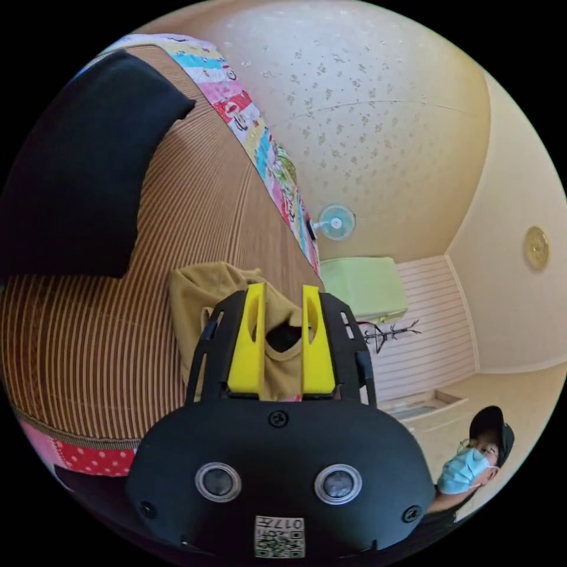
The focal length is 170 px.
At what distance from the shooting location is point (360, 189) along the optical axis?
5.474 feet

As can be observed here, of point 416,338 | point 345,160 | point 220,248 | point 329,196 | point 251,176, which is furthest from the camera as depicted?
point 416,338

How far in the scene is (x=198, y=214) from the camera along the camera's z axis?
32.2 centimetres

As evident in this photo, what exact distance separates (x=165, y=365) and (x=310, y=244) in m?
1.70

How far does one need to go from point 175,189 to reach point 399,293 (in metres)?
3.14

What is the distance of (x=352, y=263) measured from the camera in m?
2.87

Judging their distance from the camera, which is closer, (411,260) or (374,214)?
(374,214)

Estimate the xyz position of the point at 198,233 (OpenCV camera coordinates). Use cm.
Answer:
(-18.6, -12.0, 31.8)

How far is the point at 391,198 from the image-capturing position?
170.0 cm

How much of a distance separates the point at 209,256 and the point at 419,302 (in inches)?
138.63

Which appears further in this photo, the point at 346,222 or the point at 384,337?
the point at 384,337

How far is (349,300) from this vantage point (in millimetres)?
2580

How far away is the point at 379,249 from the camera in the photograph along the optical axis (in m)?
2.67

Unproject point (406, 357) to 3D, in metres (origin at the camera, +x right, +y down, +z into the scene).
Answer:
(2.129, 1.205, 2.349)

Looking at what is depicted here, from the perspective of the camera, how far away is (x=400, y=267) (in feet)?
9.67

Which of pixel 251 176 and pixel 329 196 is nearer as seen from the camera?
pixel 251 176

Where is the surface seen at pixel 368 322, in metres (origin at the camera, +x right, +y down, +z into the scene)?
(1.493, 0.604, 2.766)

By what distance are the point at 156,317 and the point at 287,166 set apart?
1488mm

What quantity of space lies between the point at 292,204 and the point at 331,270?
1.83 m

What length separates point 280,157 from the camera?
1.16 metres

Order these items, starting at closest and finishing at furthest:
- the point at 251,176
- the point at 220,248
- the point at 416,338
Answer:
the point at 220,248 → the point at 251,176 → the point at 416,338

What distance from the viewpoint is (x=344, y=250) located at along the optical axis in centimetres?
274.9

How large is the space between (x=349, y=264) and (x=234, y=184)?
2732 millimetres
